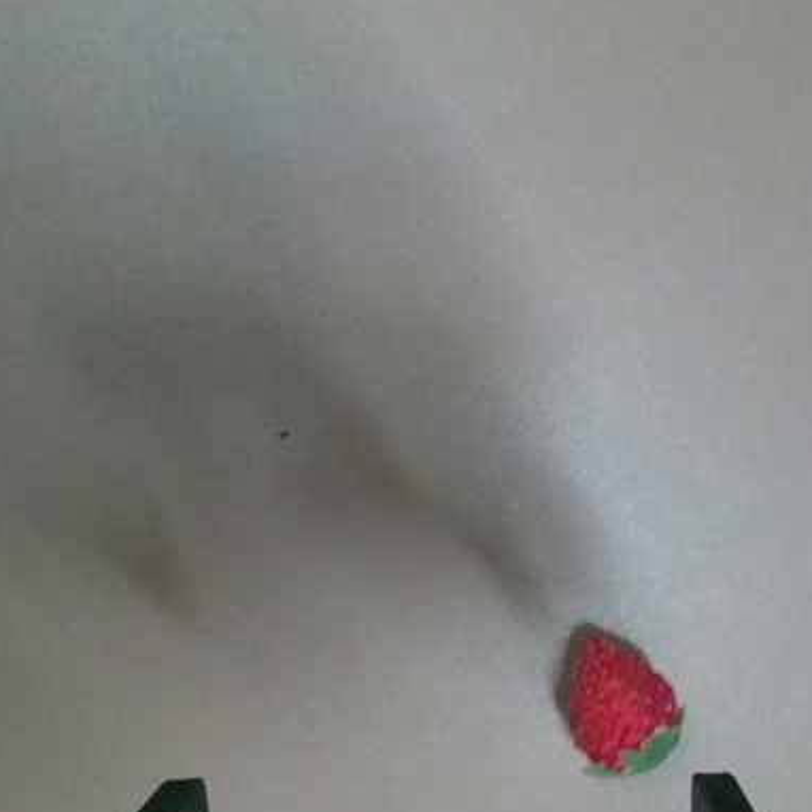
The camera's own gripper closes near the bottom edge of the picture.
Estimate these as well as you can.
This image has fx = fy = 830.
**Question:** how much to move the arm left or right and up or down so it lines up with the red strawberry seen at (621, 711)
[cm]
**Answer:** 4.1 cm to the right, 0.0 cm up

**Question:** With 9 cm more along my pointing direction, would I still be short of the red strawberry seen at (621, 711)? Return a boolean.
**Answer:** false

